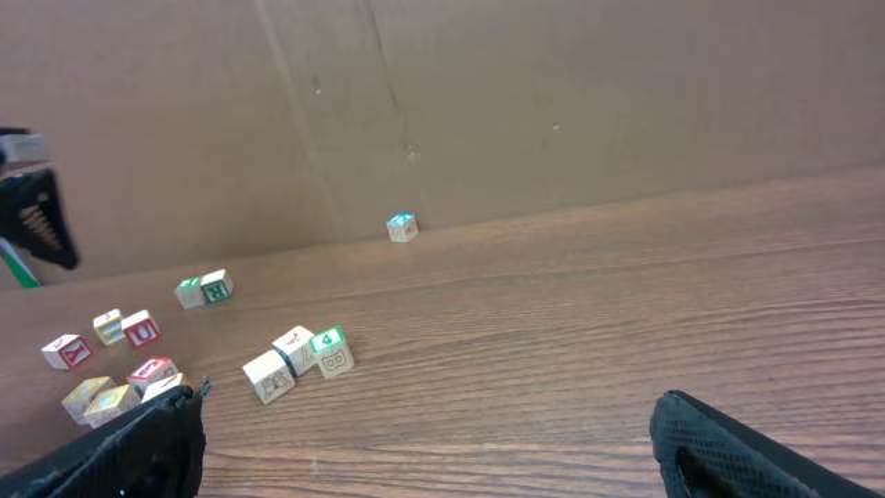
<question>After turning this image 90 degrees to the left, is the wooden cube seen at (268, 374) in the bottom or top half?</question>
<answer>Bottom.</answer>
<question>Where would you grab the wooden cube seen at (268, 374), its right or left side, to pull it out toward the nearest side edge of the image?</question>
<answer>Left.</answer>
